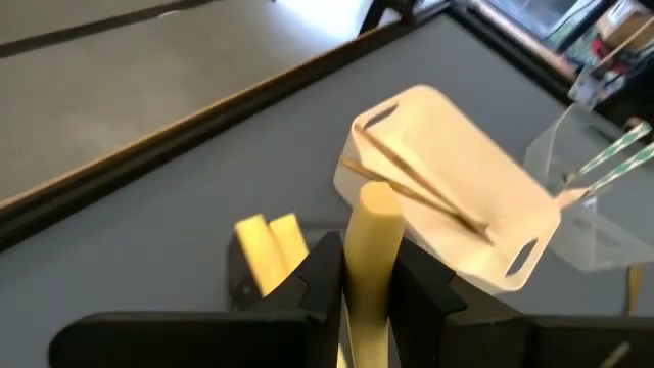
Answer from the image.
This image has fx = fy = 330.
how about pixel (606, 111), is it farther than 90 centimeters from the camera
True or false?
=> False.
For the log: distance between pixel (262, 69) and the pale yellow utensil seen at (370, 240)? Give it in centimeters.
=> ~168.8 centimeters.
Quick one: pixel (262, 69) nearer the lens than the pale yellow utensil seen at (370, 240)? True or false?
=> False.
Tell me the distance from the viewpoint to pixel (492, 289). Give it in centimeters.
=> ~25.9 centimeters.
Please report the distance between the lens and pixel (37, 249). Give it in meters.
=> ~0.239 meters.
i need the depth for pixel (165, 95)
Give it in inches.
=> ~53.1 inches.
